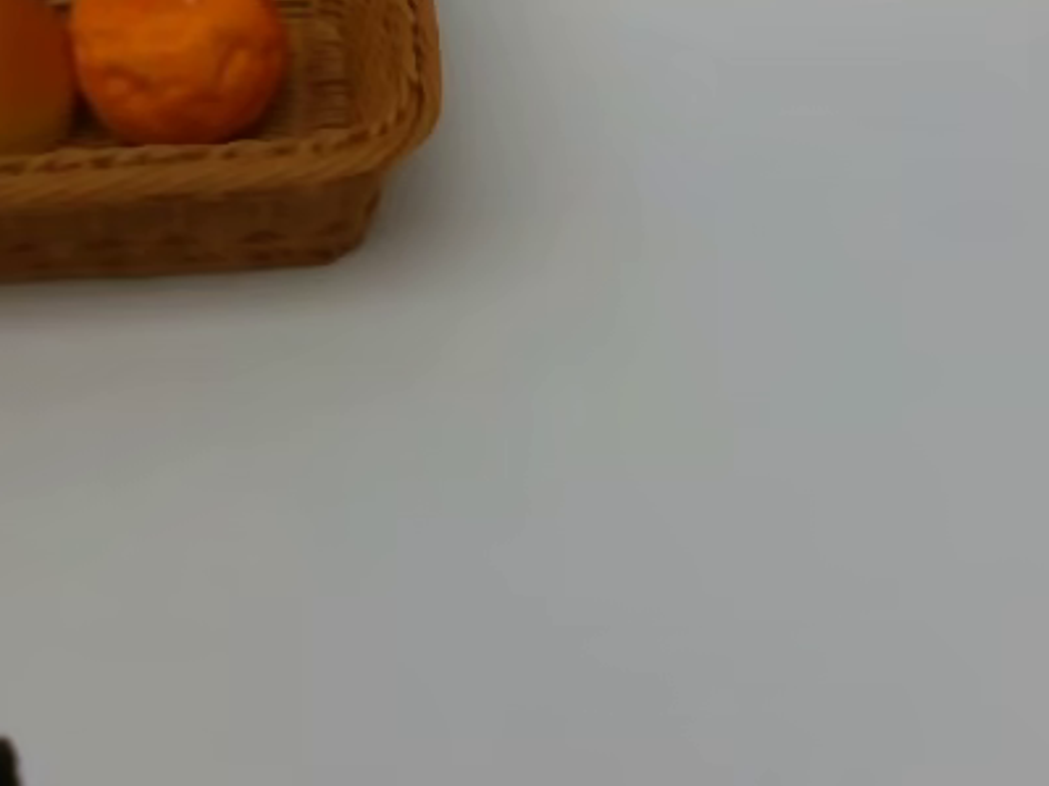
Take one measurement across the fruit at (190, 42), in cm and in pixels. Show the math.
True span ≈ 6.9 cm
Endpoints: (74, 42), (287, 42)
Apparent span = 287 - 74 = 213 px
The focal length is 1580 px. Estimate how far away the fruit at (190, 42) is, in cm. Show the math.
Depth = focal length * true span / apparent span = 1580 * 6.9 / 213 = 51.2 cm
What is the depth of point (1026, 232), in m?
0.54
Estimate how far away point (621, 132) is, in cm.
58.0
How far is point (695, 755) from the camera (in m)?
0.41
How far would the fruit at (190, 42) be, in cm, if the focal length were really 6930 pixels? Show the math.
Depth = focal length * true span / apparent span = 6930 * 6.9 / 213 = 224.5 cm
